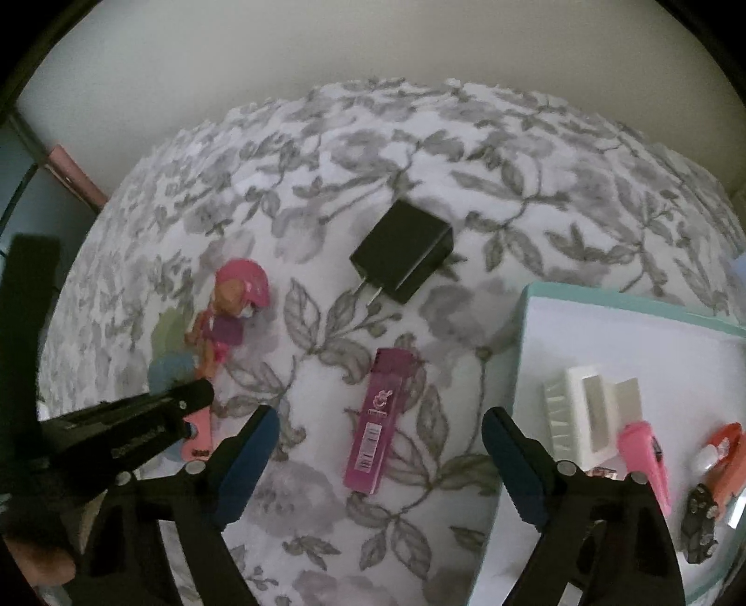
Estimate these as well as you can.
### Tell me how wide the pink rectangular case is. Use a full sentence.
The estimated width of the pink rectangular case is 1.9 cm.

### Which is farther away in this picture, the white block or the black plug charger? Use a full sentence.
When the white block and the black plug charger are compared by camera distance, the farther is the black plug charger.

